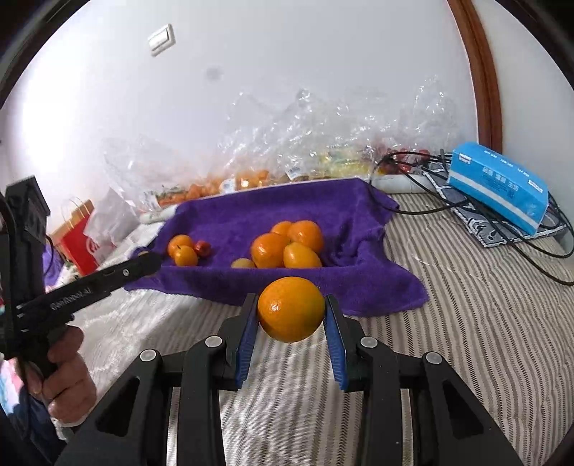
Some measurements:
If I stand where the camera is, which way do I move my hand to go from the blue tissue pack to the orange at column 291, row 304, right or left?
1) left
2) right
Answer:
1)
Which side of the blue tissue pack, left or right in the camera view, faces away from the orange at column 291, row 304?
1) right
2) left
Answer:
1)
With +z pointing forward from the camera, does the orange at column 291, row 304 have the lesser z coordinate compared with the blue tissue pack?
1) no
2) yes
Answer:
2)
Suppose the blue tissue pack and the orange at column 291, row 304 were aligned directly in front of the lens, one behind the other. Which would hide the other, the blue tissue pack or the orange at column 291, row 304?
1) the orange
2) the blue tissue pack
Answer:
1)
